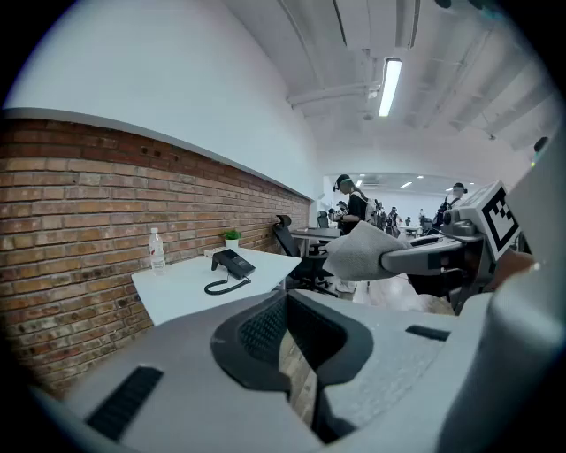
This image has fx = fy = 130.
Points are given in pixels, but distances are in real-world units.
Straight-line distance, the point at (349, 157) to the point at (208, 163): 129.1 inches.
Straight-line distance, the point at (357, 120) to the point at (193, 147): 128.1 inches.
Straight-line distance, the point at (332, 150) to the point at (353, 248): 144.1 inches.
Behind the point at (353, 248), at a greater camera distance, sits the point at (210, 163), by 26.4 inches.
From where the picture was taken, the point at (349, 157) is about 115.6 inches away.
